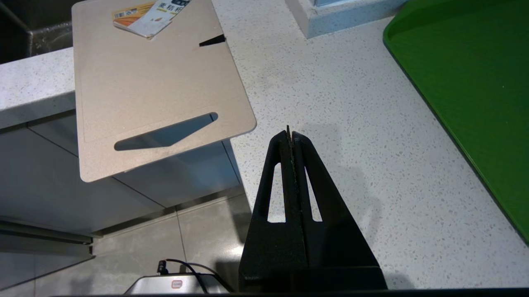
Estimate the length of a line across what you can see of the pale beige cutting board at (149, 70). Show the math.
Actual size ≈ 25.8 cm
Edges: (75, 95), (227, 46)
Size in pixels = √((227 − 75)² + (95 − 46)²) = 160 px
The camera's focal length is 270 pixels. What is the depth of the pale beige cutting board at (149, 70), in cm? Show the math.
Depth = focal length × actual size ÷ size in pixels = 270 × 25.8 ÷ 160 = 43.5 cm
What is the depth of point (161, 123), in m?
0.401
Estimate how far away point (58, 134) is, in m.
0.525
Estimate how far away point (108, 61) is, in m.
0.457
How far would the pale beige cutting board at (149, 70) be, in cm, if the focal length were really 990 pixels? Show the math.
Depth = focal length × actual size ÷ size in pixels = 990 × 25.8 ÷ 160 = 159.6 cm
